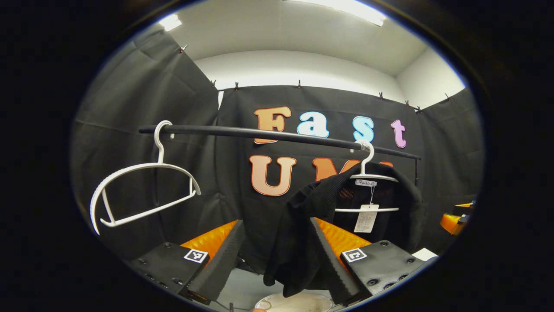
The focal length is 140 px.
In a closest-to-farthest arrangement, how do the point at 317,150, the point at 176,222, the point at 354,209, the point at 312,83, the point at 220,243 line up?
the point at 220,243, the point at 354,209, the point at 176,222, the point at 317,150, the point at 312,83

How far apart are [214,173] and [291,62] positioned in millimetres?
1512

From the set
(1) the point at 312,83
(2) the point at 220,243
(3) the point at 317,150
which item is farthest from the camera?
(1) the point at 312,83

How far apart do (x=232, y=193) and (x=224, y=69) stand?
1567 mm

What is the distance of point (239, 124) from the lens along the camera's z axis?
100.8 centimetres

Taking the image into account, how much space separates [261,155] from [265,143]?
0.329ft

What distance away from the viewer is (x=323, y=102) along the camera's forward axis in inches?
38.00

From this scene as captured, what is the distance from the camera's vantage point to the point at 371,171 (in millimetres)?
270

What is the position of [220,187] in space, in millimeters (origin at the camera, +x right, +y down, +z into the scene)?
(-393, 244, 904)

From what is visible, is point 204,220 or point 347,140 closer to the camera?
point 204,220

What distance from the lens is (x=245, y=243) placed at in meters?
0.957

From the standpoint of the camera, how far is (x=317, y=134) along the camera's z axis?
910 mm

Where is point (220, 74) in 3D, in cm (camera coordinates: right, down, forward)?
(-64.7, -109.1, 123.4)

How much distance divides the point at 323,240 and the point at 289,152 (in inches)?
32.54

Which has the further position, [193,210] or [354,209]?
[193,210]

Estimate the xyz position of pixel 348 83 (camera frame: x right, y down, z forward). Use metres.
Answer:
(0.739, -0.859, 1.085)

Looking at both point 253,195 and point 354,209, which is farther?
point 253,195

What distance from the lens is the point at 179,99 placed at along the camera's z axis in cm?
57.3

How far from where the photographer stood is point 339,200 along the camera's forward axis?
29.4cm

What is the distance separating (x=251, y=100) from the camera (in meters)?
1.044

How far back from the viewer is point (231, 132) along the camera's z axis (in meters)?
0.224

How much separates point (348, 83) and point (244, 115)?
3.552ft

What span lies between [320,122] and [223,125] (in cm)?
71.8
